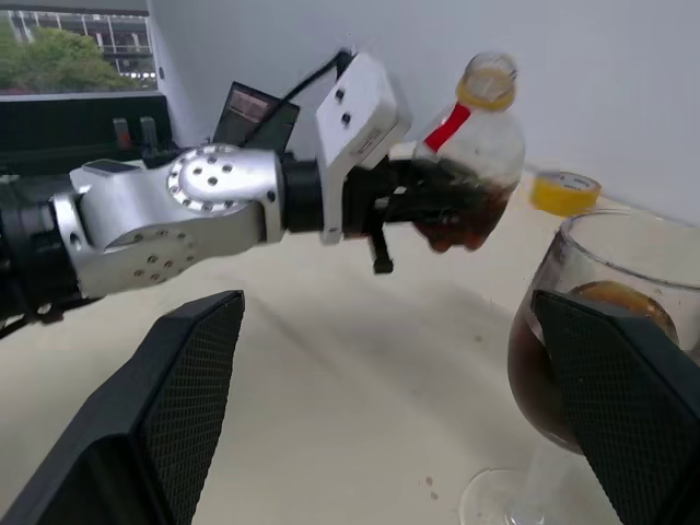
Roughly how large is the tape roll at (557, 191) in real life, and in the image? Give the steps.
Physical size ≈ 8.5 cm
Endpoints: (533, 186), (595, 201)
Size in the image = sqrt((595 - 533)^2 + (201 - 186)^2) = 64 px
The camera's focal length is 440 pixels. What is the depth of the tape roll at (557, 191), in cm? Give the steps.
Depth = focal length * physical size / size in the image = 440 * 8.5 / 64 = 58.4 cm
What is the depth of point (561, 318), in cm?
9.2
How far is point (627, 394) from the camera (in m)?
0.070
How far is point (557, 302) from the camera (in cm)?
9.4
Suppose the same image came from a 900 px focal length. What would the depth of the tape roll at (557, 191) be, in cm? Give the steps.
Depth = focal length * physical size / size in the image = 900 * 8.5 / 64 = 119.5 cm
